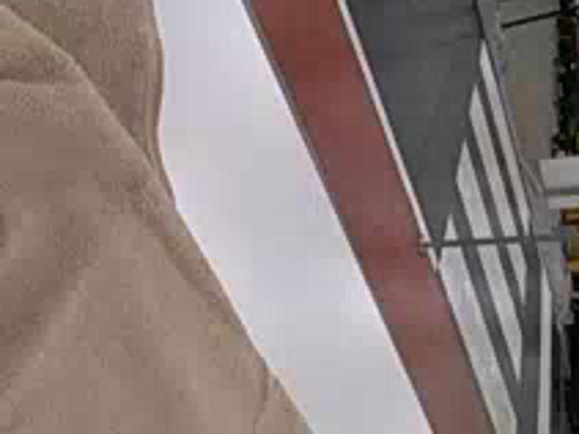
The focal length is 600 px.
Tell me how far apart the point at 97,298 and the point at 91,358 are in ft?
0.104

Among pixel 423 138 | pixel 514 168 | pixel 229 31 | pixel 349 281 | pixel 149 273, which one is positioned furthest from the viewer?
pixel 514 168

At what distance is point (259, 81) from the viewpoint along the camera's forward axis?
1.690 feet

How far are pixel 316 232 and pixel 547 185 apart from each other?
738.8 centimetres

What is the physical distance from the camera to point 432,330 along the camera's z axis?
368.6 centimetres

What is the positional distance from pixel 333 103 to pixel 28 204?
2574 millimetres

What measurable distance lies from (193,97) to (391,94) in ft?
10.566

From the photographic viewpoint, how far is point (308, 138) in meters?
2.497

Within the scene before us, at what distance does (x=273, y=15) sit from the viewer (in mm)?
2335

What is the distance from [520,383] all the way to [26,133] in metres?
6.049

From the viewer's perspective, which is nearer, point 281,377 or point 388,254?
point 281,377

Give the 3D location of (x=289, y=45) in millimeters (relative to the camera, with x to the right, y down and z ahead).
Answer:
(-7, -701, 2439)

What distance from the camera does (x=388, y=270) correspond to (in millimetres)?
3153

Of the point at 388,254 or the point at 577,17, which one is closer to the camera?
the point at 388,254

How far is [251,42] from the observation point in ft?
1.666

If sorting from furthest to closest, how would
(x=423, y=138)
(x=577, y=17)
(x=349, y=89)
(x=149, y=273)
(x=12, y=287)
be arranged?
(x=577, y=17) > (x=423, y=138) > (x=349, y=89) > (x=149, y=273) > (x=12, y=287)

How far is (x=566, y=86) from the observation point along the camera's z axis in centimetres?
1141.5

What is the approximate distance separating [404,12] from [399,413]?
145.11 inches

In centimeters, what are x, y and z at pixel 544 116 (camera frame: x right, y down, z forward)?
(359.5, -146.3, 931.2)

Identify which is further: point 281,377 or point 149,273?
point 281,377

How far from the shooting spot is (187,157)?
42.5cm

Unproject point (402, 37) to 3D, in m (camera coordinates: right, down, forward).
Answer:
(0.689, -1.139, 3.896)

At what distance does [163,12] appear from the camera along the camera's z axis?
0.412 meters
